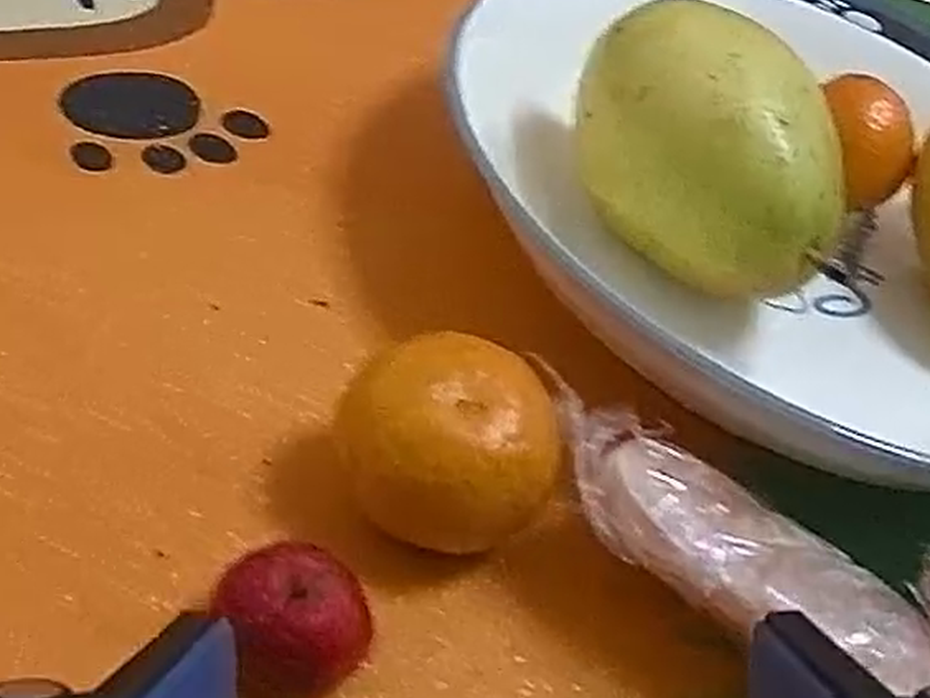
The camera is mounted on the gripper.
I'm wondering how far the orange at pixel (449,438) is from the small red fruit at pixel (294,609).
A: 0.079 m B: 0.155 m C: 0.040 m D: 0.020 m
C: 0.040 m
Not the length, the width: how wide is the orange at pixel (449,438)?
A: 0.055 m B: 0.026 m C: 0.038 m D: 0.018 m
C: 0.038 m
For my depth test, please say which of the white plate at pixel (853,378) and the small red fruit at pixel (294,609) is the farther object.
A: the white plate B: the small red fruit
A: the white plate
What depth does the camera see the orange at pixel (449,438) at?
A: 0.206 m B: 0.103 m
A: 0.206 m
